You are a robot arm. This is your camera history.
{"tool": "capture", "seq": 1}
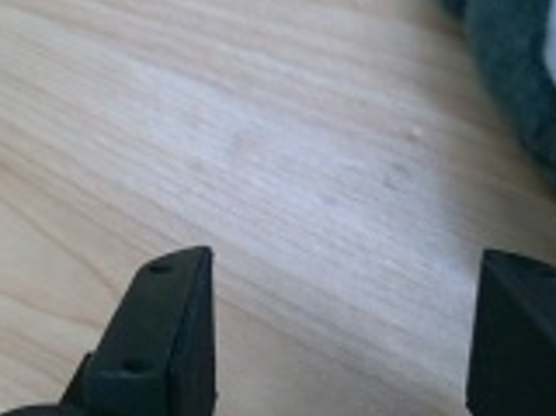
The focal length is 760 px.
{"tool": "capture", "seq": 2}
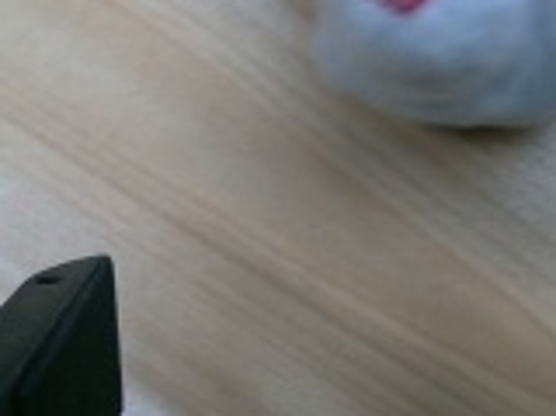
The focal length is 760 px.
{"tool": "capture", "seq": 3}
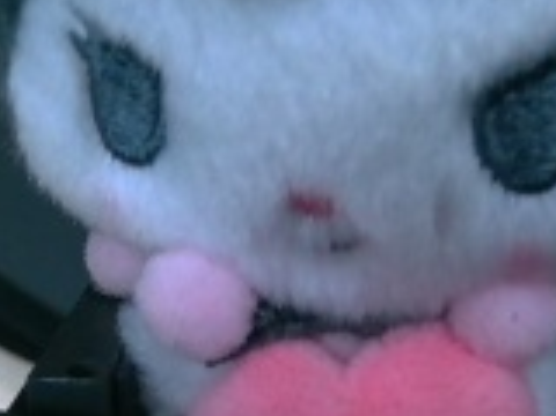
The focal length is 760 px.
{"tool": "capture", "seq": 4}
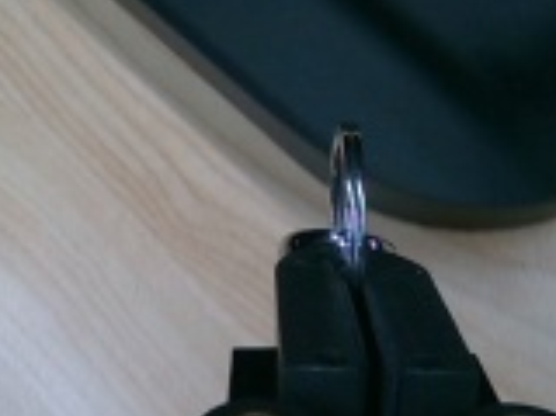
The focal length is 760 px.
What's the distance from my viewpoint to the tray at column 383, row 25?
Looks like 242 millimetres.
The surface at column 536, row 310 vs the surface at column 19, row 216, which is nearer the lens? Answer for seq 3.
The surface at column 536, row 310 sits closer.
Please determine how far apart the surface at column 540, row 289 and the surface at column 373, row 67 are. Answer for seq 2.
It comes to 59 millimetres.
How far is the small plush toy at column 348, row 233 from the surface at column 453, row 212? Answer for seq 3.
roughly 9 millimetres
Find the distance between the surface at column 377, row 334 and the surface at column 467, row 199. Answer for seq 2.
It comes to 27 millimetres.
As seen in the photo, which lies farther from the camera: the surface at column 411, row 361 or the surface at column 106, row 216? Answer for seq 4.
The farther one is the surface at column 106, row 216.
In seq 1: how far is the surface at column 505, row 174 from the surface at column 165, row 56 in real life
Estimated: 71 millimetres.
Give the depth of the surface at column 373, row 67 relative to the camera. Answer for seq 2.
I'd estimate 83 millimetres.
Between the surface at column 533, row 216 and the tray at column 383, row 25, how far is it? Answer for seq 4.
They're about 77 millimetres apart.
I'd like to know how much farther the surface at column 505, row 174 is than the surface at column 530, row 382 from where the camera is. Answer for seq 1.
Approximately 57 millimetres.
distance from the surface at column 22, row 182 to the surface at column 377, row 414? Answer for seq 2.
The distance is about 70 millimetres.
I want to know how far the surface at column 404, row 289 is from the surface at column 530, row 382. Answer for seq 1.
About 49 millimetres apart.
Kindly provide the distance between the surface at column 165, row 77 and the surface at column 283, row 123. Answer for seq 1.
roughly 26 millimetres
